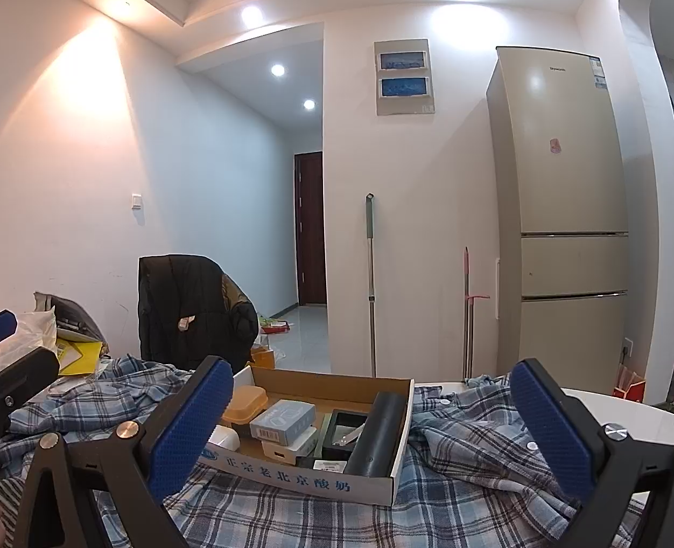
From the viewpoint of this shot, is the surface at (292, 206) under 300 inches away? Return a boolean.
true

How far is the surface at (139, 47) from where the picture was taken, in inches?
Estimated at 63.8 inches.

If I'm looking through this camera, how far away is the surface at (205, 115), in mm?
I'd say 2569 millimetres.

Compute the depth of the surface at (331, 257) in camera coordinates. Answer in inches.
Approximately 72.4 inches.

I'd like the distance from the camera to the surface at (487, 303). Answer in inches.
Its depth is about 63.5 inches.

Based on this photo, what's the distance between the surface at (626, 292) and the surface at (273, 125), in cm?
Approximately 412.3 centimetres.

